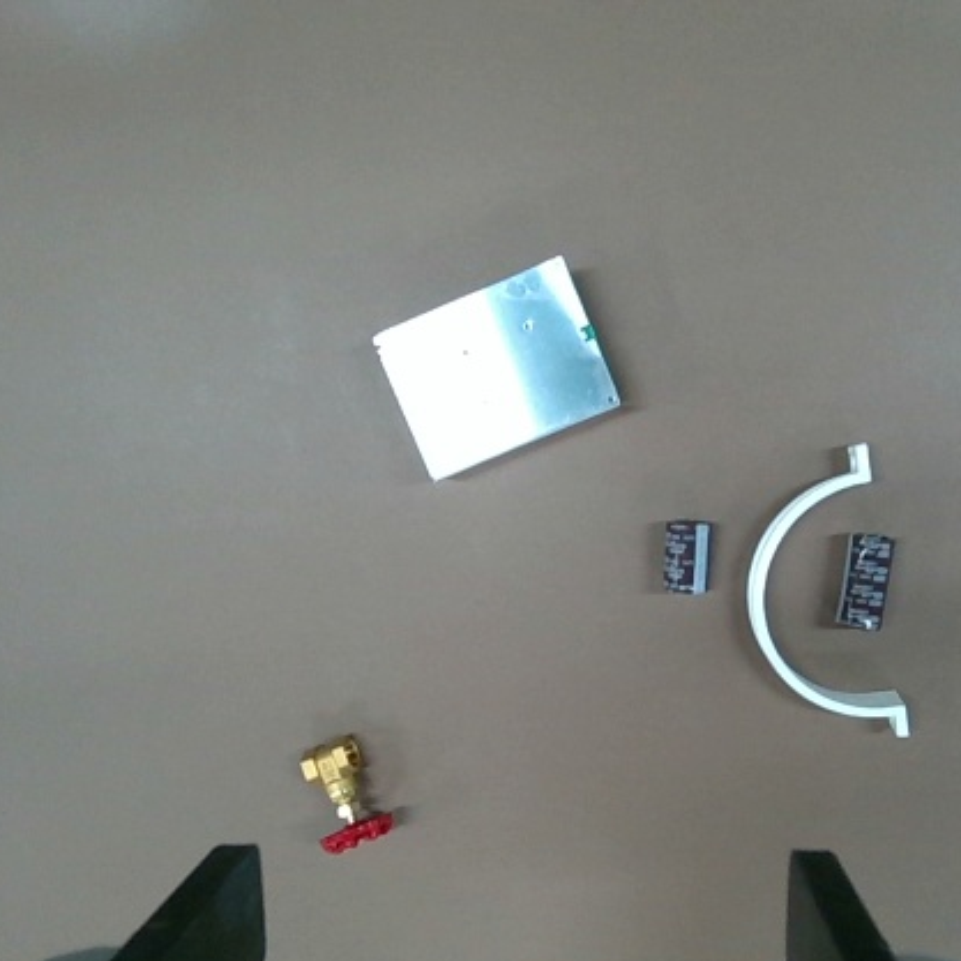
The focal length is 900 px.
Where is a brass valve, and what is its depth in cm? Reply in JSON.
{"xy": [335, 761], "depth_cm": 62.2}
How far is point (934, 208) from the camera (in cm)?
57.5
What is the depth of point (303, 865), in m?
0.657
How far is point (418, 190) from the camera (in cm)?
58.5
